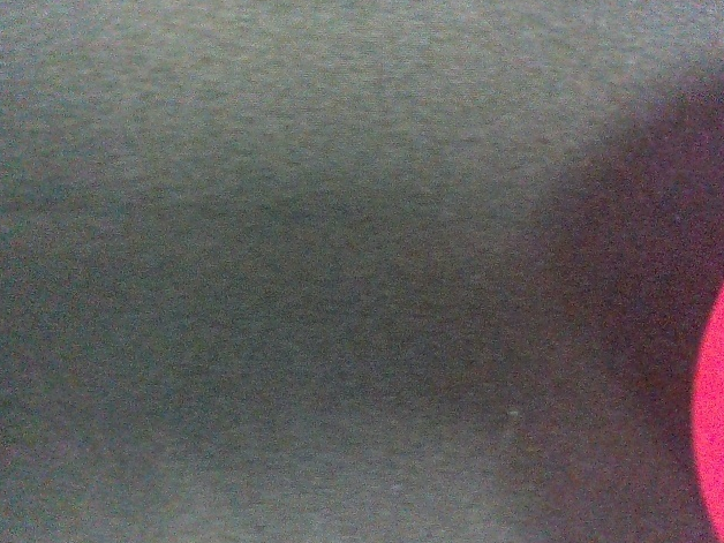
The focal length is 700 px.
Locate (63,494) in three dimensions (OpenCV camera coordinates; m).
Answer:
(-0.054, 0.040, 0.128)

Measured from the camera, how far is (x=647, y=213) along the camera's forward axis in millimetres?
126

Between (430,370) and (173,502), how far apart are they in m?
0.05

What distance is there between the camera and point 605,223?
126mm

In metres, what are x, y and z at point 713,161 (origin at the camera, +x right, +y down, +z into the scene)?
(0.063, -0.020, 0.126)

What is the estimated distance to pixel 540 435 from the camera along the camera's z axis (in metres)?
0.13

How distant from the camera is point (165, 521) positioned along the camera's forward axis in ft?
0.42

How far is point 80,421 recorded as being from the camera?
128 millimetres

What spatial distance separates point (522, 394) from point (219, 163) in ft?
0.23

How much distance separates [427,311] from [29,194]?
0.07 m

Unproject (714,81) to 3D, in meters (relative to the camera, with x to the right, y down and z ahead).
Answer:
(0.063, -0.034, 0.126)

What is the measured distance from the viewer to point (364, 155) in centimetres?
12.7

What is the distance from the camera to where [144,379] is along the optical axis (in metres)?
0.13

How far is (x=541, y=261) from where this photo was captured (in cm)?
12.7

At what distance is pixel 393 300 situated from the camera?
12.7cm

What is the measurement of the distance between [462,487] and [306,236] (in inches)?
2.10

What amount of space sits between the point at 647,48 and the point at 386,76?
1.84 inches
